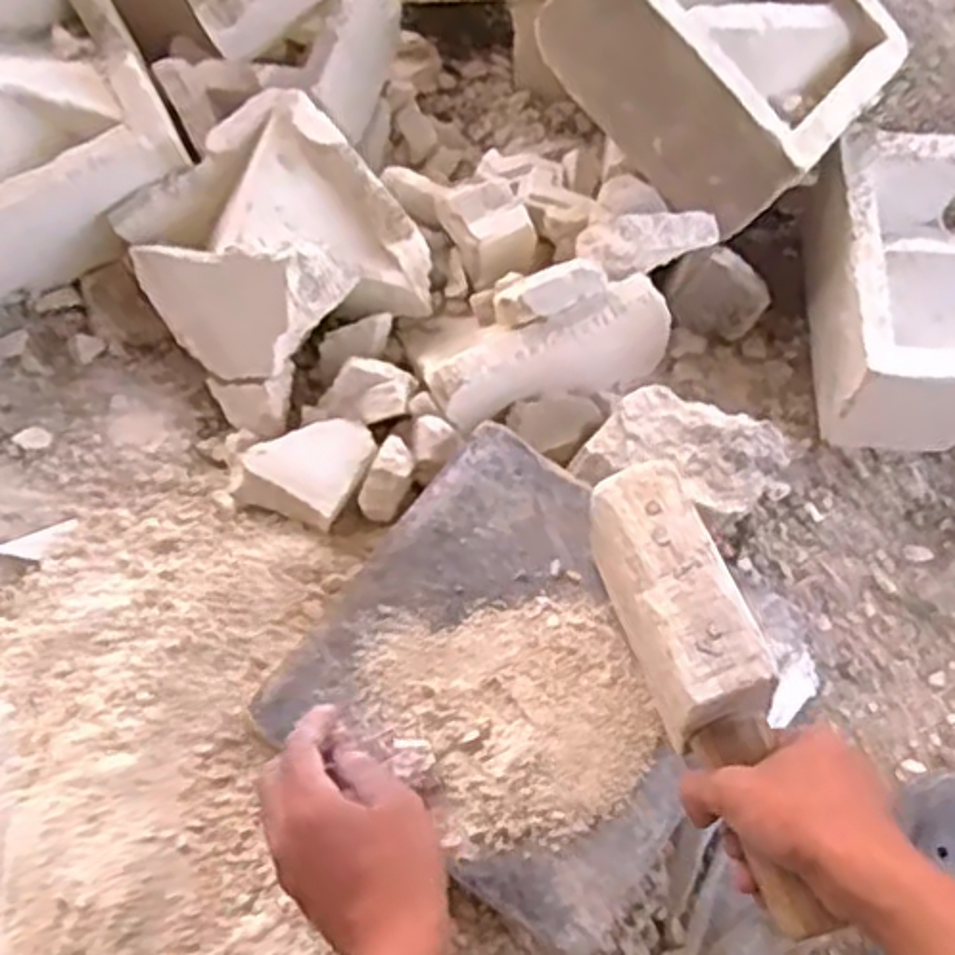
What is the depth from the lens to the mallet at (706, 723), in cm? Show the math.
Edges: (624, 468), (824, 935)
Actual size parallel to the image plane ≈ 25.7 cm
Size in the image = √((824 − 624)² + (935 − 468)²) = 508 px
Focal length ≈ 1100 px
Depth = focal length × actual size / size in the image = 1100 × 25.7 / 508 = 55.6 cm
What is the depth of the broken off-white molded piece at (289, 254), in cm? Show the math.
Edges: (252, 99), (426, 316)
Actual size parallel to the image plane ≈ 19.4 cm
Size in the image = √((426 − 252)² + (316 − 99)²) = 278 px
Depth = focal length × actual size / size in the image = 1100 × 19.4 / 278 = 76.8 cm
